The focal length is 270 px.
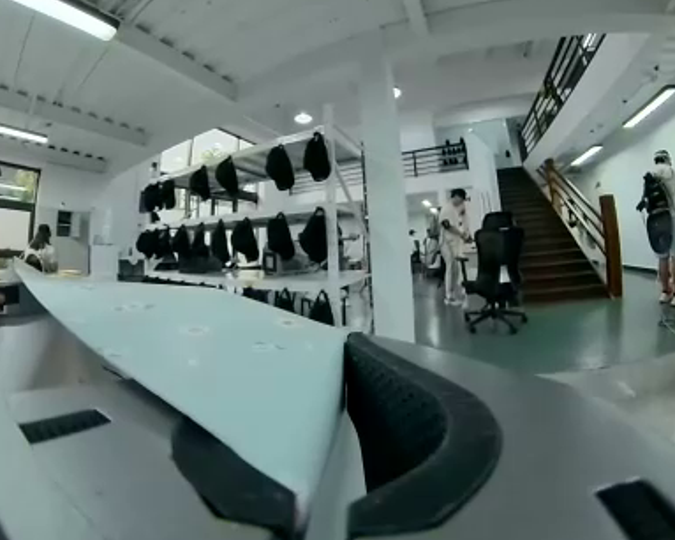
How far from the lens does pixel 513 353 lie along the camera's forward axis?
1.852 metres

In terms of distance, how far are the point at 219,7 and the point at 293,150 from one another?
3.995 feet

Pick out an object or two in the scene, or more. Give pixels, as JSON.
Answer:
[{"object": "cloth", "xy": [191, 357]}]

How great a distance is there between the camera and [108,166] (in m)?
3.755

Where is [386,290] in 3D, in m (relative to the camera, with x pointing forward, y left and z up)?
(1.724, -0.314, -0.135)

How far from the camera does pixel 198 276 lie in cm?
185.4

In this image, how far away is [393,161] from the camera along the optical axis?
1.616m

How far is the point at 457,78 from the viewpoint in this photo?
492.4cm

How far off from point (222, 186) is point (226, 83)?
136.1 cm

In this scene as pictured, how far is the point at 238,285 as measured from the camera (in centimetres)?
164.4

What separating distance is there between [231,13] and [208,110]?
1.335 meters

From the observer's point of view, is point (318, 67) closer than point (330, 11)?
No

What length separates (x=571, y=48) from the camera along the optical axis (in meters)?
2.173

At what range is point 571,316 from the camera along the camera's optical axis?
223.8 centimetres

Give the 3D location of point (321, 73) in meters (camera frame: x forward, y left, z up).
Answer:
(1.762, 0.150, 1.556)

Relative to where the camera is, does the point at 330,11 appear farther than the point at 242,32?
No

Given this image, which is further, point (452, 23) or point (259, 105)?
point (259, 105)

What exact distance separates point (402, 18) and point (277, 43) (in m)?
1.030
